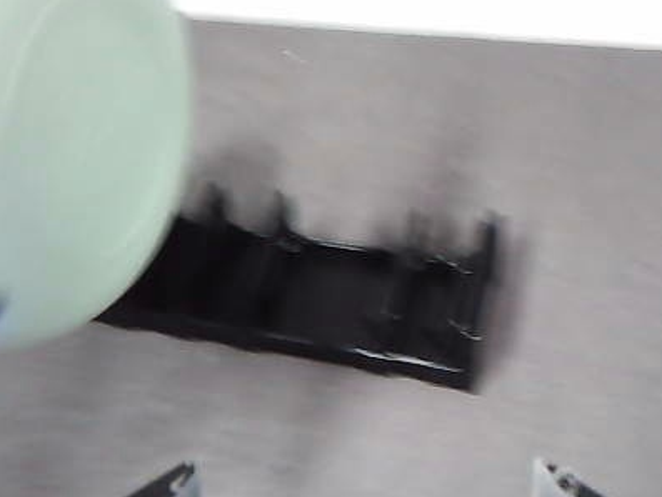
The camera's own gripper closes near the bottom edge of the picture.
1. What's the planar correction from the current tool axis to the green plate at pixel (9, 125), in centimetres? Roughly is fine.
left by 14 cm, up by 4 cm
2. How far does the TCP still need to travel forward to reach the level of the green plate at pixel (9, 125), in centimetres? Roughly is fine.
17 cm
